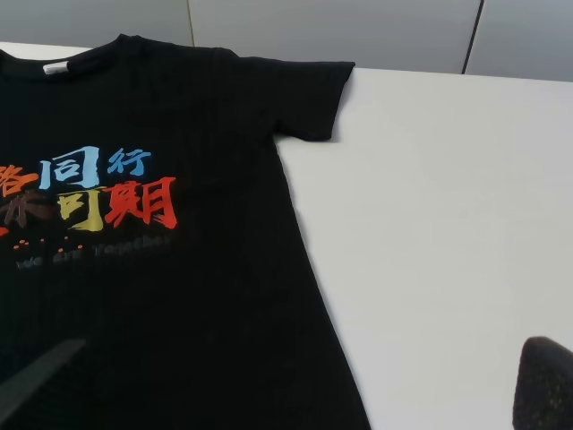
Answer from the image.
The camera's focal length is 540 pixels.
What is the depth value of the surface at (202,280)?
17 inches

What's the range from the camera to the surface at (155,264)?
18 inches

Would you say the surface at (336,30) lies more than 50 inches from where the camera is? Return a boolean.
False

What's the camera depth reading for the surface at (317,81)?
25 inches

